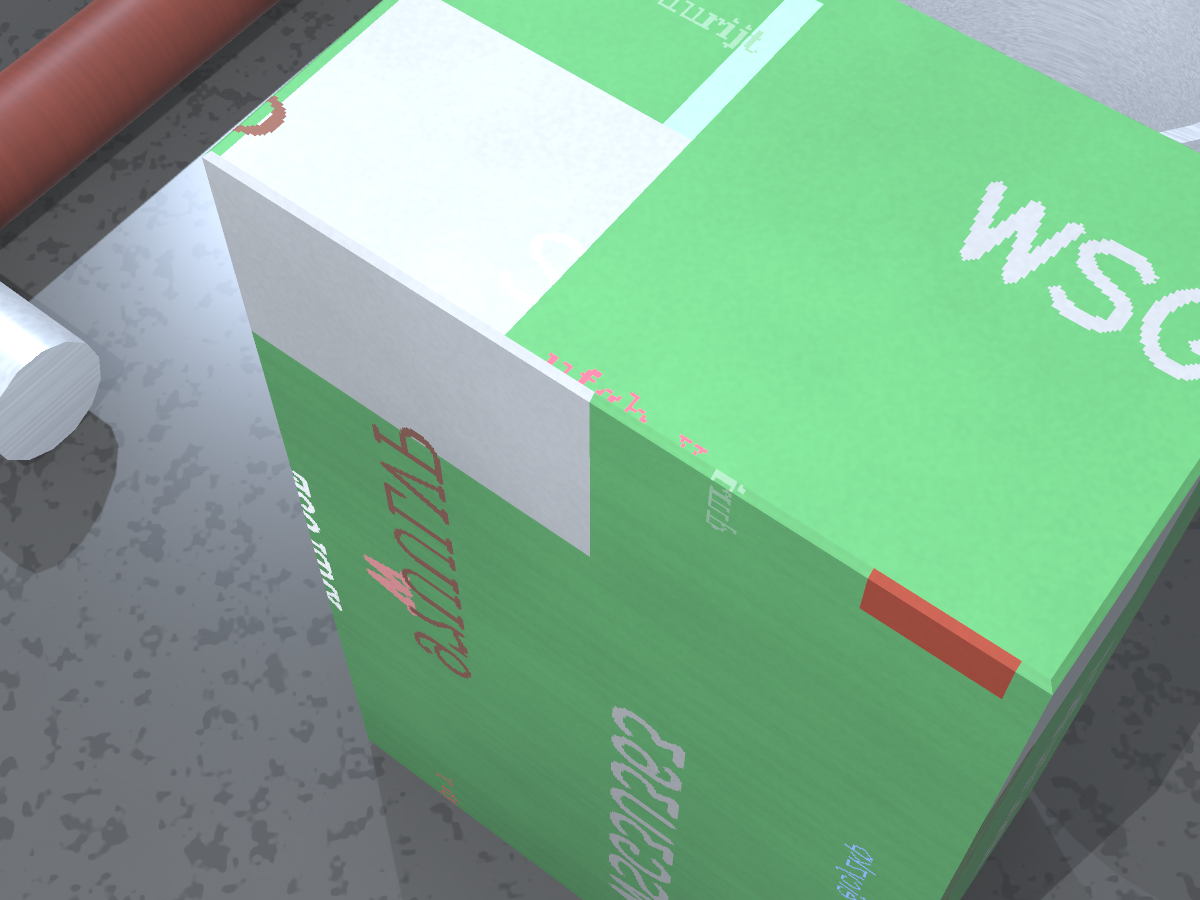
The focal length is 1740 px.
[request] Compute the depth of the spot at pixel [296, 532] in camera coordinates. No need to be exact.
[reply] 334 mm
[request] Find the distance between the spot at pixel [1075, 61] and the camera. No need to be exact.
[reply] 366 mm
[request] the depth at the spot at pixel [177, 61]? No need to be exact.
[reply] 380 mm
